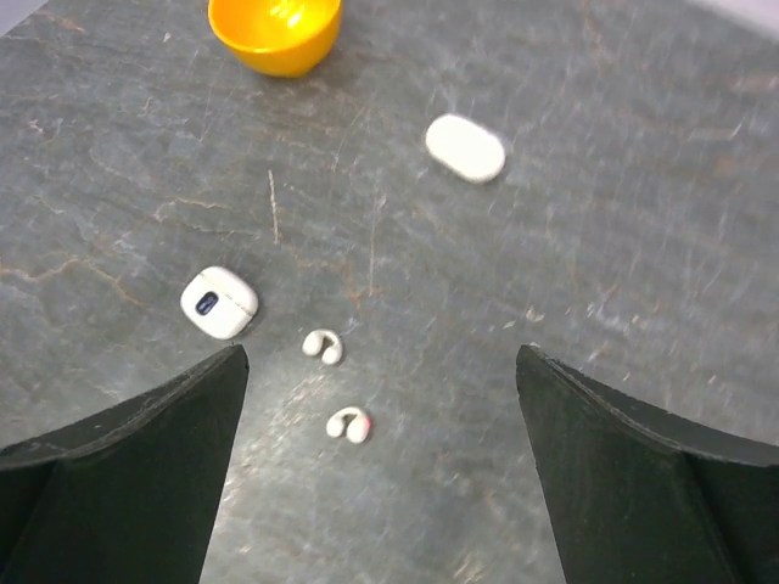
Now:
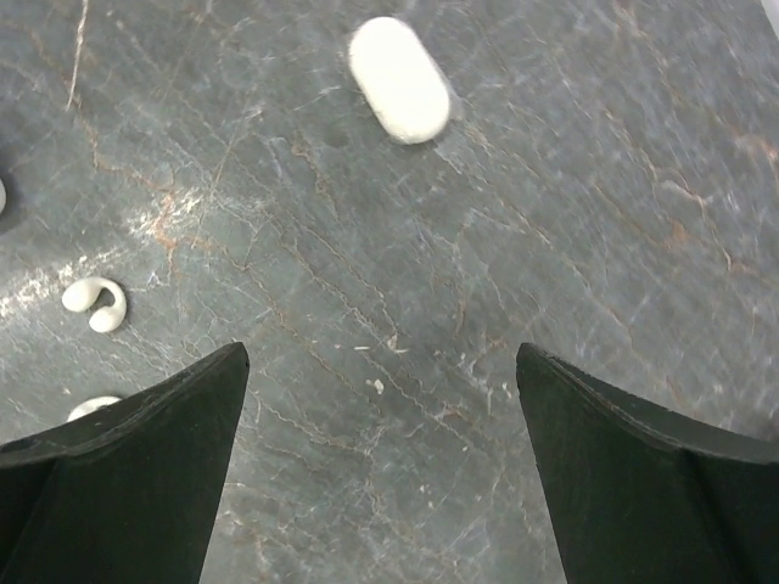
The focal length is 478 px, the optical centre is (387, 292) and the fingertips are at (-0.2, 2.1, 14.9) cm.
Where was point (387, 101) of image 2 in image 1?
[461, 163]
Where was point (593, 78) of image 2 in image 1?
[595, 97]
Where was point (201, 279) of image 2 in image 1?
[382, 313]
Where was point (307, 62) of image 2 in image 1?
[402, 164]
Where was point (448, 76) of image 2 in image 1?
[495, 133]
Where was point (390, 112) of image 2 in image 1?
[465, 169]
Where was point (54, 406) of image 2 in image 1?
[314, 424]
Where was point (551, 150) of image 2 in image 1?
[589, 148]
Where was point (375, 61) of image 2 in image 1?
[445, 142]
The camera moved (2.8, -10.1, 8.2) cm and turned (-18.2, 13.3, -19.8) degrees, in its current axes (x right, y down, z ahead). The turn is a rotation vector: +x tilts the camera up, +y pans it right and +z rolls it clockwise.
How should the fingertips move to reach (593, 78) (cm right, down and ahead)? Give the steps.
In image 1: (595, 97)
Lens distortion: small
Corrected for the turn = (595, 97) rotated by (18.2, -13.3, 19.8) degrees = (581, -3)
Disparity in y = -3 - 78 = -81 px
Pixels from centre = -3 - 292 = -295 px
Depth = (focal length * move down - pixels from centre * move ahead) / disparity = (478 * (-10.1) - (-295) * 8.2) / (-81) = (-4827.8 - (-2419)) / (-81) = -2408.8 / (-81) = 29.7 cm
Right of the camera: about 13.0 cm
Down from the camera: about -13.5 cm
From the fingertips = (right, down, depth) - fingertips = (13.0, -13.5, 29.7) - (-0.2, 2.1, 14.9) = (13.2, -15.6, 14.8) cm
Between the fingers? no
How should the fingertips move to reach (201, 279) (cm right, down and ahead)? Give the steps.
In image 1: (382, 313)
Lens distortion: small
Corrected for the turn = (382, 313) rotated by (18.2, -13.3, 19.8) degrees = (288, 135)
Disparity in y = 135 - 279 = -144 px
Pixels from centre = 135 - 292 = -157 px
Depth = (focal length * move down - pixels from centre * move ahead) / disparity = (478 * (-10.1) - (-157) * 8.2) / (-144) = (-4827.8 - (-1287.4)) / (-144) = -3540.4 / (-144) = 24.6 cm
Right of the camera = (x - centre x) * depth / focal length = (201 - 387) * 24.6 / 478 = -9.6 cm
Down from the camera = (y - centre y) * depth / focal length = (279 - 292) * 24.6 / 478 = -0.7 cm
From the fingertips = (right, down, depth) - fingertips = (-9.6, -0.7, 24.6) - (-0.2, 2.1, 14.9) = (-9.4, -2.8, 9.7) cm
Between the fingers? no
